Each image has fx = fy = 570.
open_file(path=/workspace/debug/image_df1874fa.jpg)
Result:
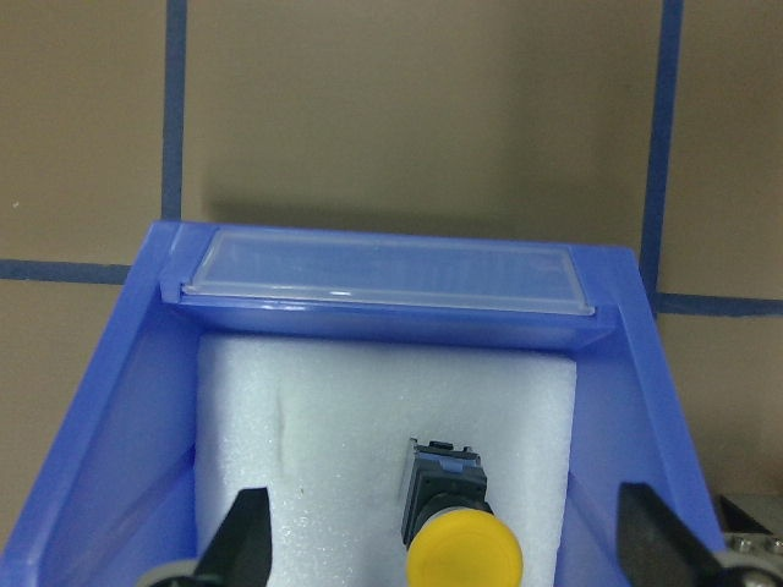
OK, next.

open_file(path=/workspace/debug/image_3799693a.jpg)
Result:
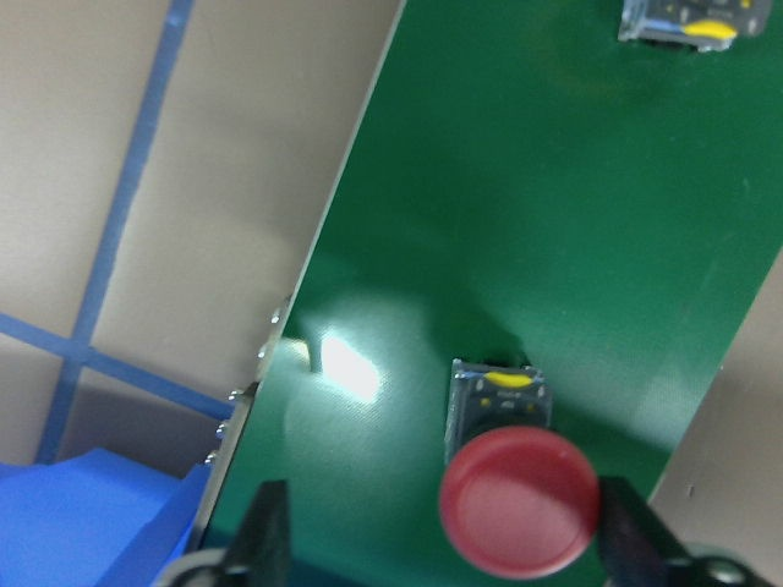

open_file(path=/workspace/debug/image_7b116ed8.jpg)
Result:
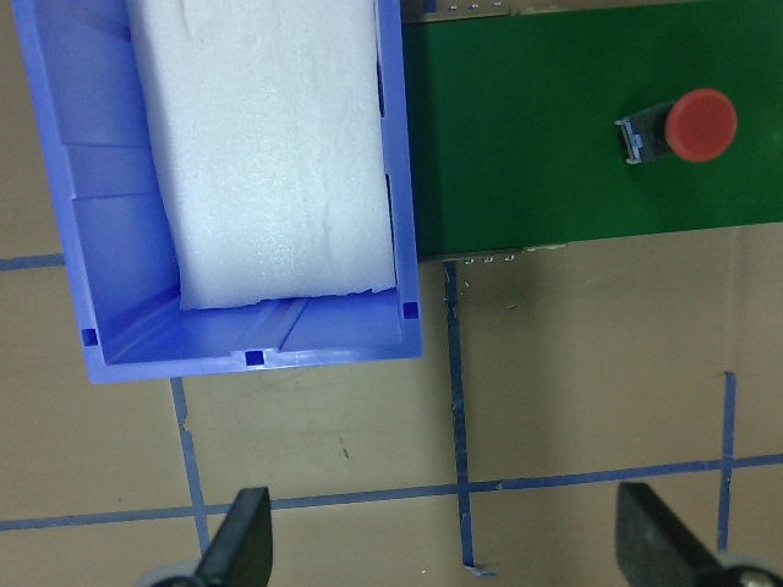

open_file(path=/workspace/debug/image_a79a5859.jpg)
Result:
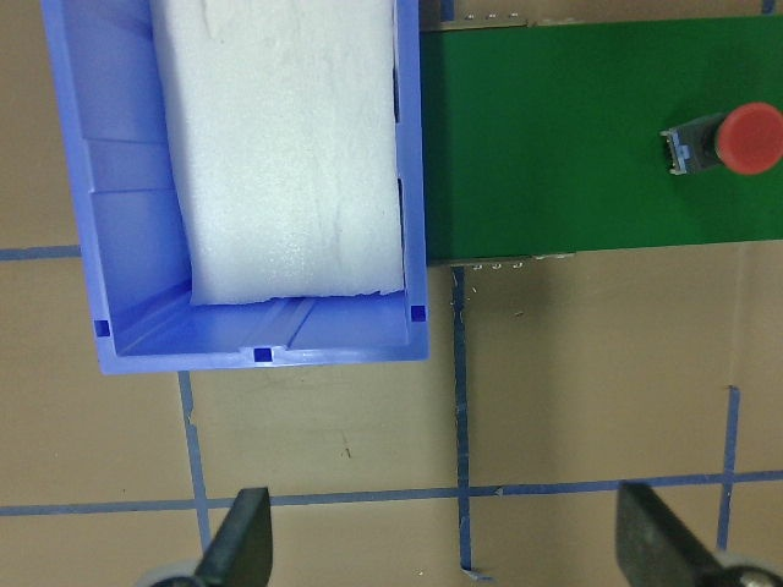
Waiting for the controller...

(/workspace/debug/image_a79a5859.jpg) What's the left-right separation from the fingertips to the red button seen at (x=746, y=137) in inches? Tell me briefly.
I'd say 7.5 inches right.

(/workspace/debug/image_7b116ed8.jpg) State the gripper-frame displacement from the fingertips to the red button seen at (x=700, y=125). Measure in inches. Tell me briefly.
6.6 inches right, 5.4 inches up and 7.7 inches forward.

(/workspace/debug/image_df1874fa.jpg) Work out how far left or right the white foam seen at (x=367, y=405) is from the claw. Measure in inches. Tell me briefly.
It comes to 1.0 inches left.

